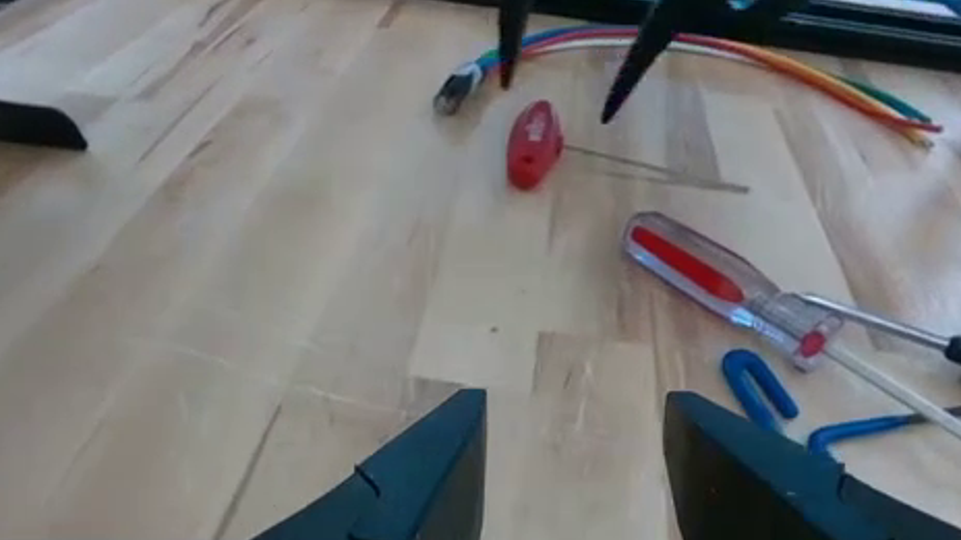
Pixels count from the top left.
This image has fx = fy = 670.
Operator: how far left-right is the red screwdriver near (723, 284) relative to the hand
Give it in millimetres. Answer in JSON. Count right as positive.
Robot: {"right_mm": 77}
Operator: Is the blue T-handle key near (779, 396) sitting left or right of the fingertips? Answer in JSON.
Robot: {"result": "right"}
